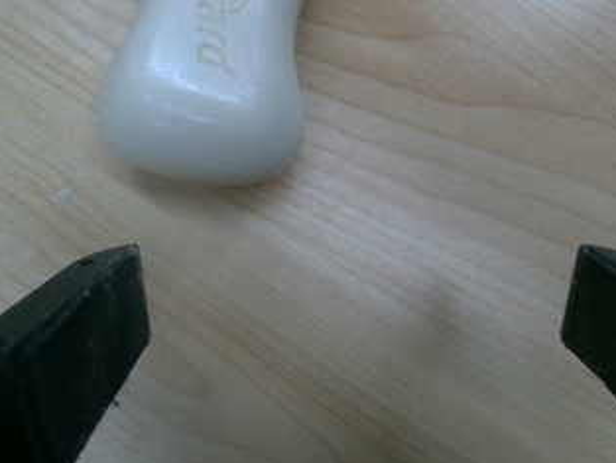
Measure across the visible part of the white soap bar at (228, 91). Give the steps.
Physical span ≈ 4.7 cm
Edge pixels: (101, 91), (300, 91)
Span in the image = 300 - 101 = 199 px
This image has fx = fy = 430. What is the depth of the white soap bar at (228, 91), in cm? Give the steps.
Depth = focal length * physical span / span in the image = 430 * 4.7 / 199 = 10.2 cm
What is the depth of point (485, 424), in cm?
11.7
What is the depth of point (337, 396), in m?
0.116
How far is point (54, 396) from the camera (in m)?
0.060
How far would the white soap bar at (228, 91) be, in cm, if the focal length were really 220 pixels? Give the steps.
Depth = focal length * physical span / span in the image = 220 * 4.7 / 199 = 5.2 cm
